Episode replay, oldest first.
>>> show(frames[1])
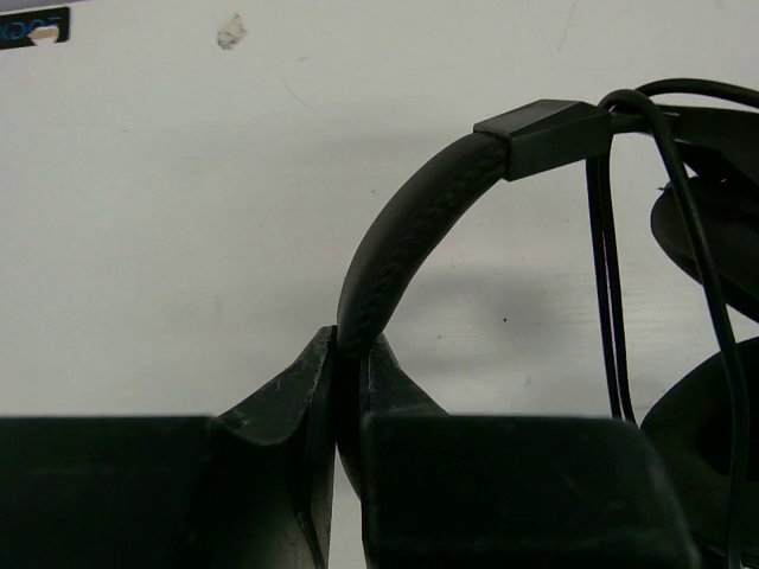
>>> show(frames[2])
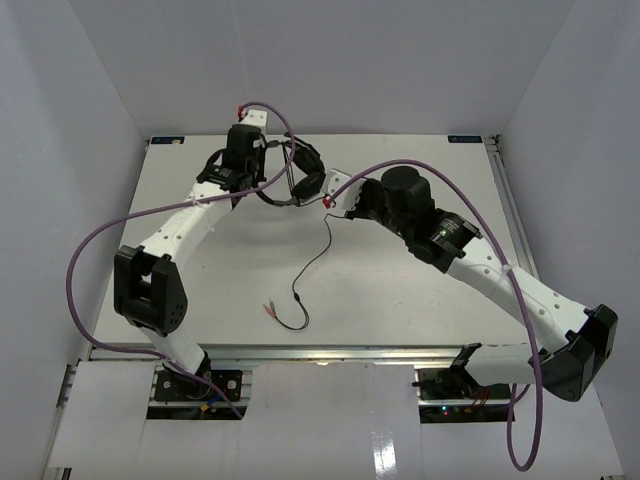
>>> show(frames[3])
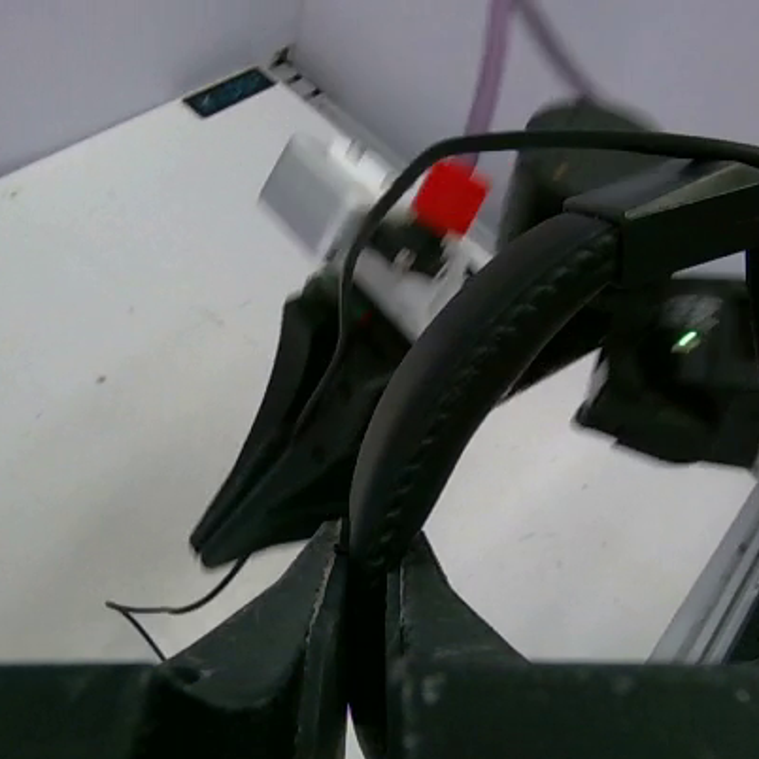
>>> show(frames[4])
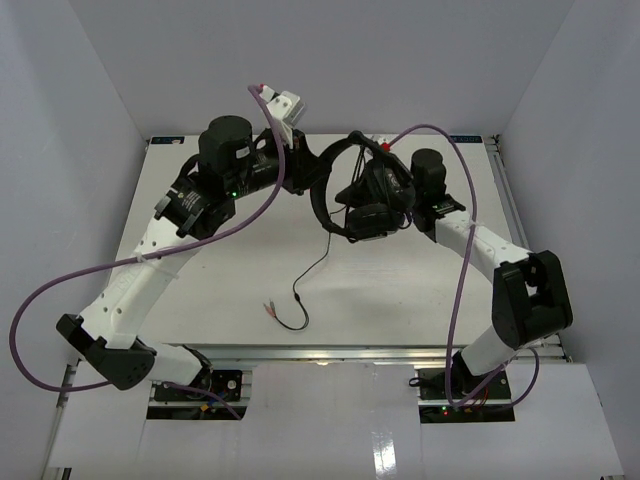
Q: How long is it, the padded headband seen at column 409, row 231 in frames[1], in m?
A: 0.061 meters.
